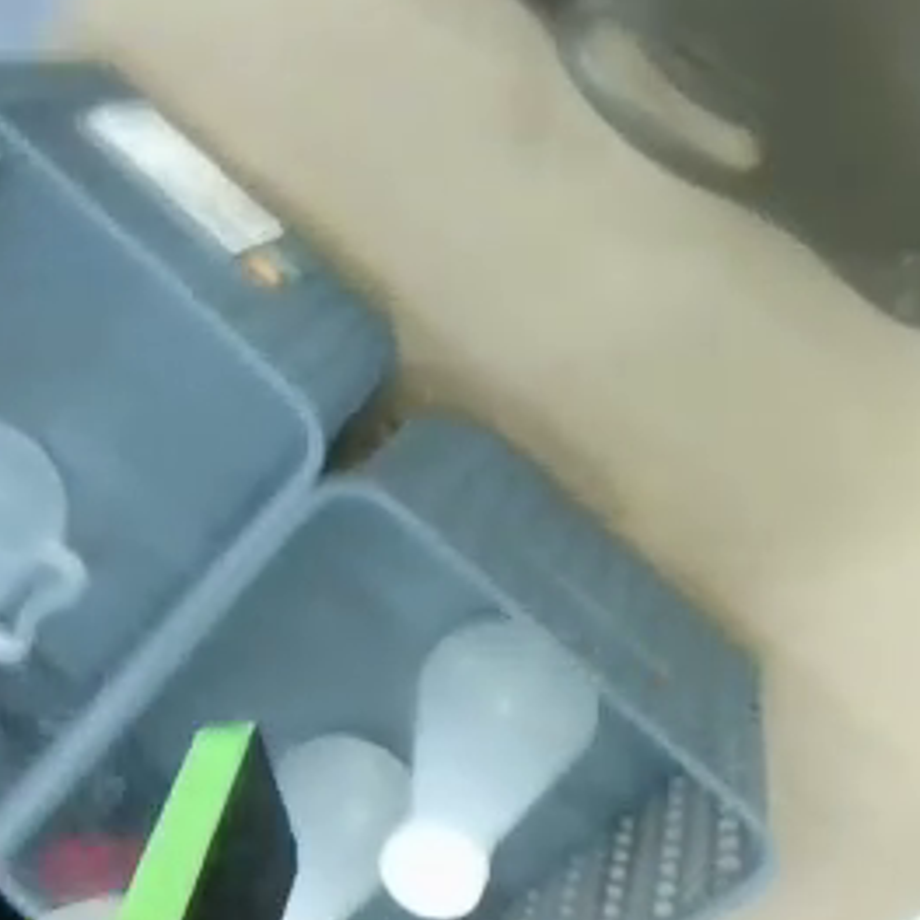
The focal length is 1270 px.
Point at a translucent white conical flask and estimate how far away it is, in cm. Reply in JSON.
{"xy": [505, 704], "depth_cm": 52.5}
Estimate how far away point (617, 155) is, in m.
0.504
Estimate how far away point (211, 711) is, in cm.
62.5
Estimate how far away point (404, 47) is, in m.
0.509
